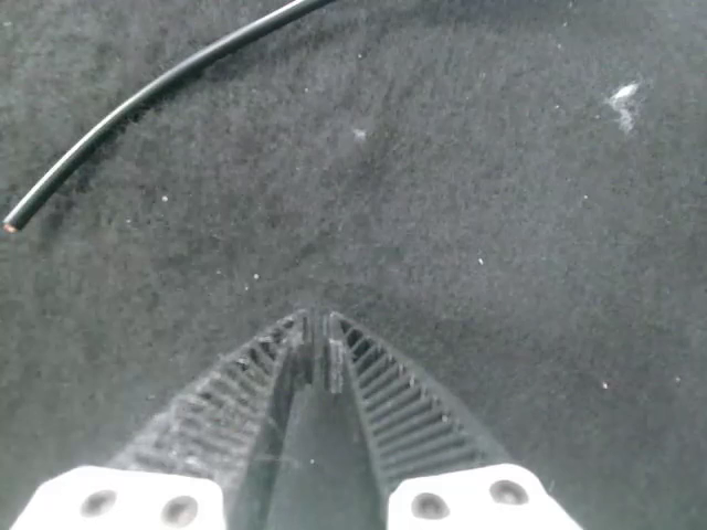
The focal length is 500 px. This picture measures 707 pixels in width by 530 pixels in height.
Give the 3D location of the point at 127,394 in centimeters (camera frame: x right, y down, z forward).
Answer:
(-6.1, 3.8, 14.1)

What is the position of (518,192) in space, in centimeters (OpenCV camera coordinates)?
(4.8, -1.8, 14.1)

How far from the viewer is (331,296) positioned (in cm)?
14.1

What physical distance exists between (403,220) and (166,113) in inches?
2.94

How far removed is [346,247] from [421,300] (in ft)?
0.084

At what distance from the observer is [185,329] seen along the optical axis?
14.2 centimetres

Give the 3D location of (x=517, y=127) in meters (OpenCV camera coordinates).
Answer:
(0.048, -0.037, 0.143)

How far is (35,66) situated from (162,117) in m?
0.040

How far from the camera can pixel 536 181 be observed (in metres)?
0.141

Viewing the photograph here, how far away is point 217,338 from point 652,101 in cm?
13.9

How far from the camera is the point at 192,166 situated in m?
0.144

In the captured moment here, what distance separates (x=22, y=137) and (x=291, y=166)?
0.077m

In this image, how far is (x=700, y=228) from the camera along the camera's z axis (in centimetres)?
13.9

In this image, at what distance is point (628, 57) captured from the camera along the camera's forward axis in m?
0.143

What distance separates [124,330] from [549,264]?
12.0 centimetres

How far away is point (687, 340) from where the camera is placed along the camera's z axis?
138 mm

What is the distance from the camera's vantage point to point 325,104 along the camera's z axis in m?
0.143

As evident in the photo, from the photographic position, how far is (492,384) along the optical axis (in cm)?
13.8
